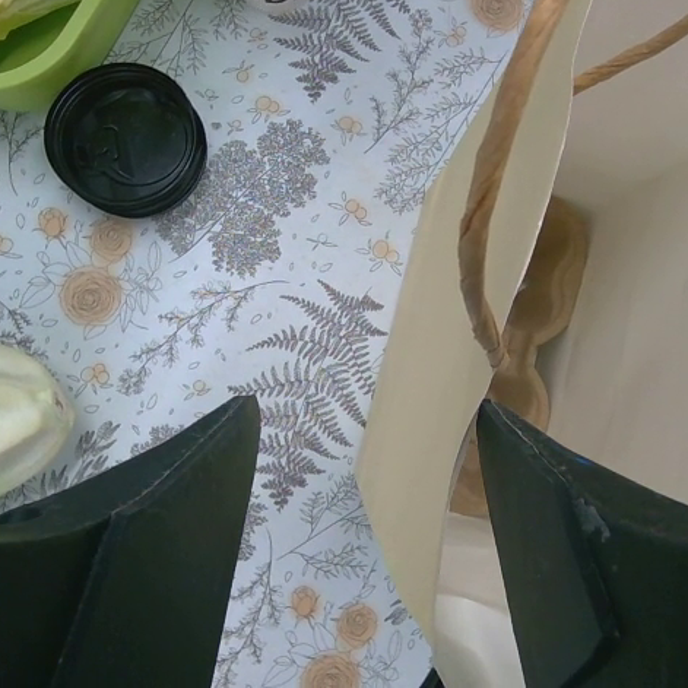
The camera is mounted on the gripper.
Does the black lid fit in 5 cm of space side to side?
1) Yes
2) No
2

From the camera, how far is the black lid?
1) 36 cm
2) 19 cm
1

